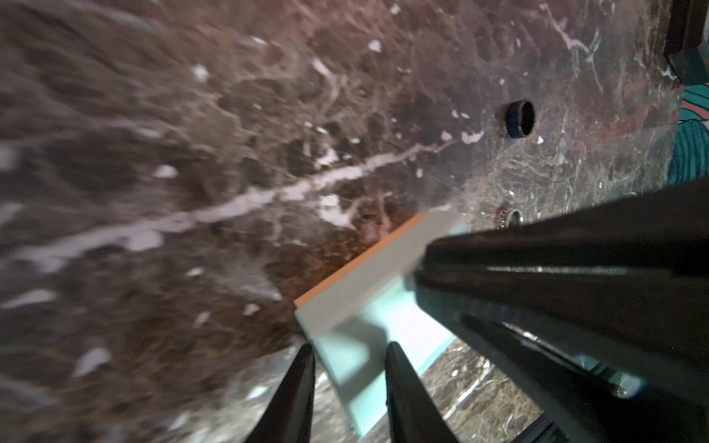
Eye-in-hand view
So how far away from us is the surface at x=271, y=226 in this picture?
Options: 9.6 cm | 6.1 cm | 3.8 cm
9.6 cm
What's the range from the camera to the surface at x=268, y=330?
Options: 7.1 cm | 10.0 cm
10.0 cm
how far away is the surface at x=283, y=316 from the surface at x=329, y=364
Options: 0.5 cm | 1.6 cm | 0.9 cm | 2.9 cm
2.9 cm
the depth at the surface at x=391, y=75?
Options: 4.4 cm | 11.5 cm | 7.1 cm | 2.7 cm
11.5 cm
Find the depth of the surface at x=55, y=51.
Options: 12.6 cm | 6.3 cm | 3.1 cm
6.3 cm
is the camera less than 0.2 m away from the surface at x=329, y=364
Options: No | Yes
Yes
